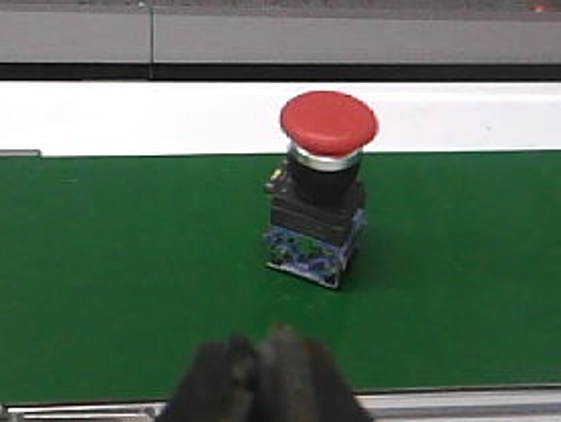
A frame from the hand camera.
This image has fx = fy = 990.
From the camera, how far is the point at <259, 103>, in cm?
64
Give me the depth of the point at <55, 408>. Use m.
0.36
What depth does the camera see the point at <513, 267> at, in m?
0.43
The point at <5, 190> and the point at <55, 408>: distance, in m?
0.13
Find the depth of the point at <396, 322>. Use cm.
40
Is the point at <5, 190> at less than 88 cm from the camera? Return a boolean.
True
